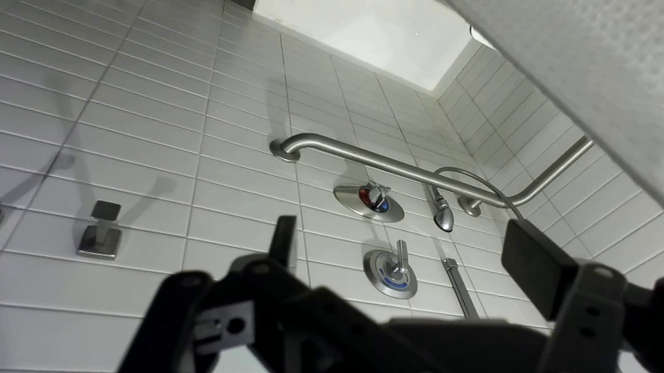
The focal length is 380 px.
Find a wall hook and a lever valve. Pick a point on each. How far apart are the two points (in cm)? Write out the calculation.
Wall hook: at (100, 239), depth ≈ 56.5 cm
Lever valve: at (390, 275), depth ≈ 80.4 cm
Difference across the image ≈ 48.0 cm
Depth difference = 80.4 − 56.5 = 23.9 cm
Total distance = √(difference across the image² + depth difference²) = √(48.0² + 23.9²) = 53.6 cm
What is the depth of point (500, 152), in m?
1.415
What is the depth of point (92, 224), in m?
0.594
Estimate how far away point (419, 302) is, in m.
0.814
